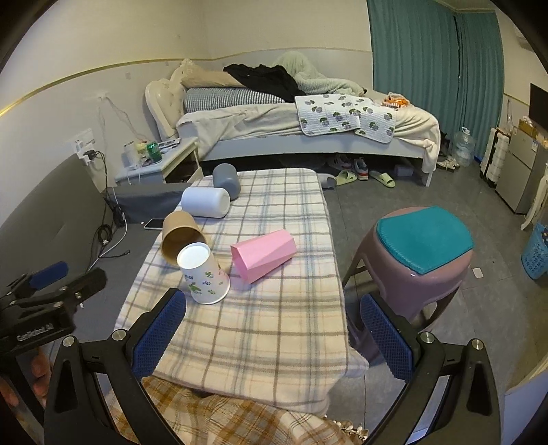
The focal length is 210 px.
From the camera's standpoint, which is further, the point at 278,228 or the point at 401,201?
the point at 401,201

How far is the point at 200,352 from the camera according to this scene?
25.2cm

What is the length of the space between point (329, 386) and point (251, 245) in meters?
0.232

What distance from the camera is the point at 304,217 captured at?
454 millimetres

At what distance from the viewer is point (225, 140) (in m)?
1.343

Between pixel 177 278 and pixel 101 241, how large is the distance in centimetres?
71.4

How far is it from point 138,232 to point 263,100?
116.7 centimetres

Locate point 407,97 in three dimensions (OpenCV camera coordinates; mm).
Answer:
(1863, -1856, 2075)

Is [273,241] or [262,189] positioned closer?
[273,241]

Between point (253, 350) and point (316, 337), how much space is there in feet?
0.286

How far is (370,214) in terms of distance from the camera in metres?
1.212

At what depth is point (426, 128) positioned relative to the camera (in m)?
1.071

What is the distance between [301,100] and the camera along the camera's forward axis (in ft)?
3.997

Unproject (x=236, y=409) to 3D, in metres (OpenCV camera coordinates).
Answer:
(-0.045, 0.213, 0.181)

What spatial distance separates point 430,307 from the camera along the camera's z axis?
0.668m

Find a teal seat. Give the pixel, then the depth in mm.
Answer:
(421, 253), 388 mm

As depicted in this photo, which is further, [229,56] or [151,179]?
[229,56]

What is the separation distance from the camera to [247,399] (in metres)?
0.197
